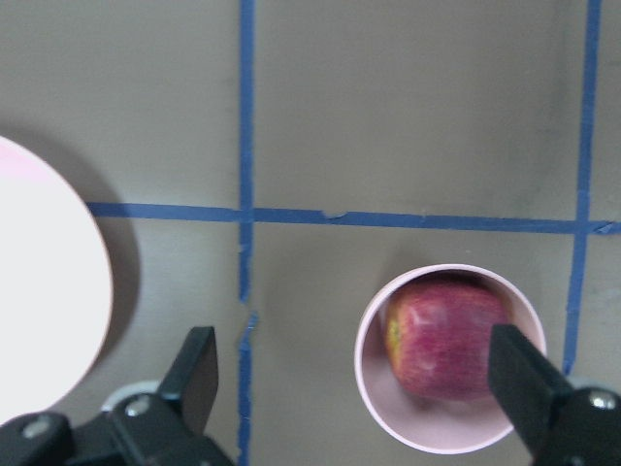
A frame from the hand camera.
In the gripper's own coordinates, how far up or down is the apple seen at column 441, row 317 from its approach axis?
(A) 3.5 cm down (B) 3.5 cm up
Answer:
A
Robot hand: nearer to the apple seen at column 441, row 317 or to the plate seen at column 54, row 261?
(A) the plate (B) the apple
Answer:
B
